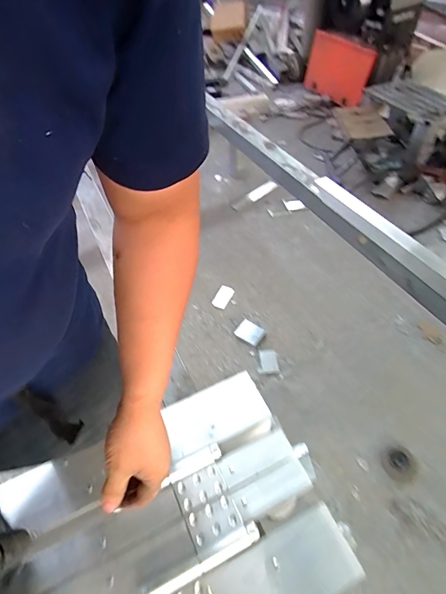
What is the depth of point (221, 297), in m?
1.500
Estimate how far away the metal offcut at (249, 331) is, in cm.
140.0
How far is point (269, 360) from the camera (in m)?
1.313
